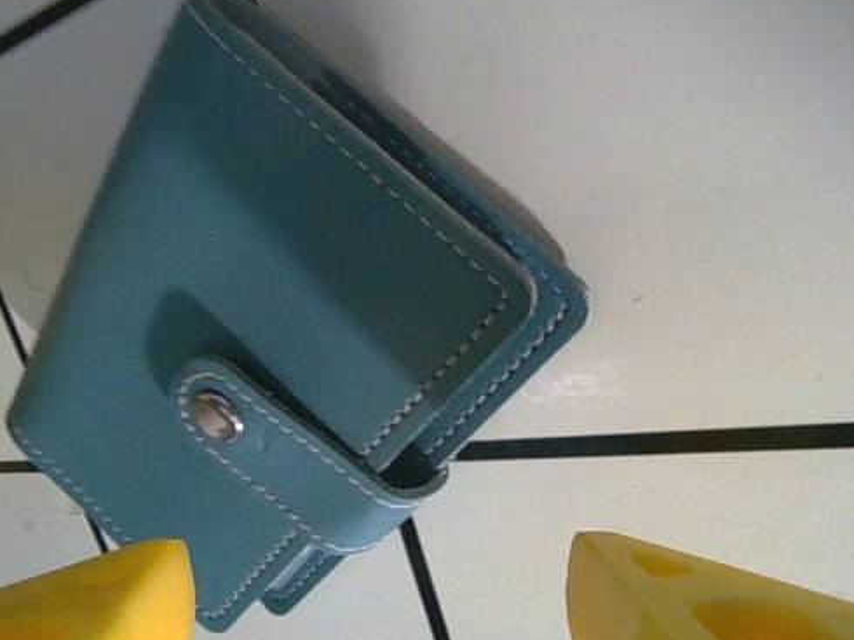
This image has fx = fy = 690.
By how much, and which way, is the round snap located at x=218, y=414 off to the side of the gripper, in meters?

0.027 left

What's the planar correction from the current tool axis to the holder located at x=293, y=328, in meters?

0.013 left and 0.022 up

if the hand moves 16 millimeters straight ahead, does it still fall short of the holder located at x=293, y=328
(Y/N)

Y

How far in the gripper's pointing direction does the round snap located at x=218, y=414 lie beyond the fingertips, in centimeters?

3.0

